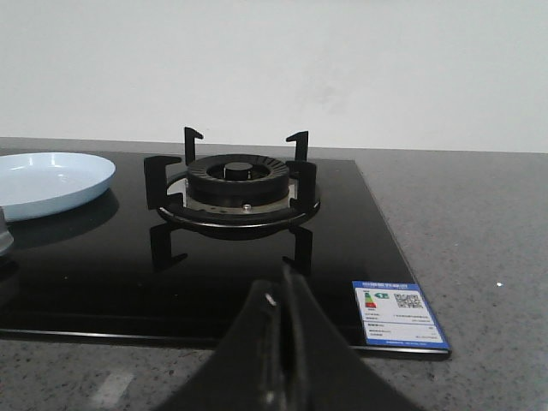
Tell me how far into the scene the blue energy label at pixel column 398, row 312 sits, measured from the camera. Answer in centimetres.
I'd estimate 26.7 cm.
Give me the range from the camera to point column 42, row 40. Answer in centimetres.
I'd estimate 68.3 cm.
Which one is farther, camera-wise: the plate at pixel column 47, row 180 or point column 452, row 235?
That would be the plate at pixel column 47, row 180.
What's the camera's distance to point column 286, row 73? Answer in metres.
Its depth is about 0.689 m.
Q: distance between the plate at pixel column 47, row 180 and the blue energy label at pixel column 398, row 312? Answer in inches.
I'd say 16.4 in.
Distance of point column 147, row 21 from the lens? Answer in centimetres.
Around 66.6 cm.
